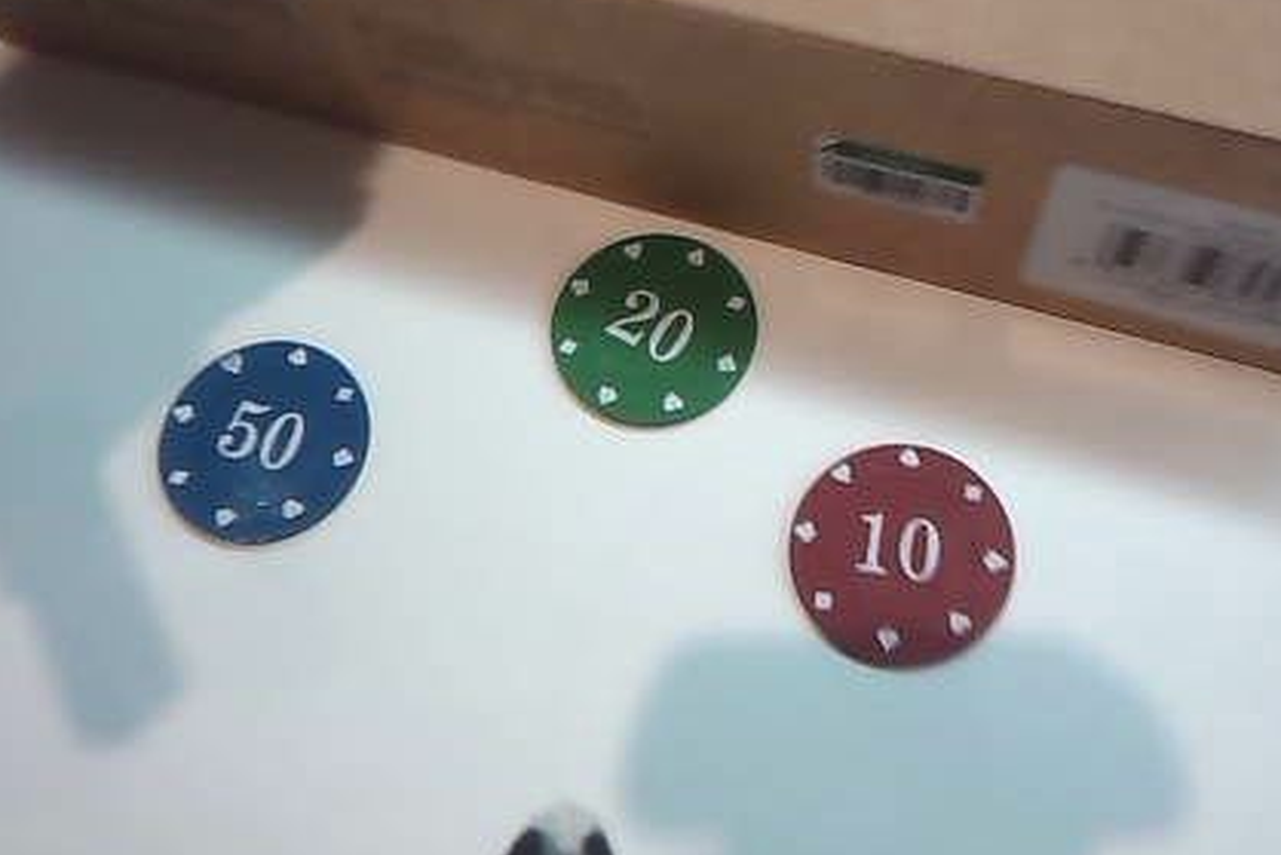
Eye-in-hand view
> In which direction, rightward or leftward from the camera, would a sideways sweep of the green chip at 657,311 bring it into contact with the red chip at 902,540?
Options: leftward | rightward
rightward
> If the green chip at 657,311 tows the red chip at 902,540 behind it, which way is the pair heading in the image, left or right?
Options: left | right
left
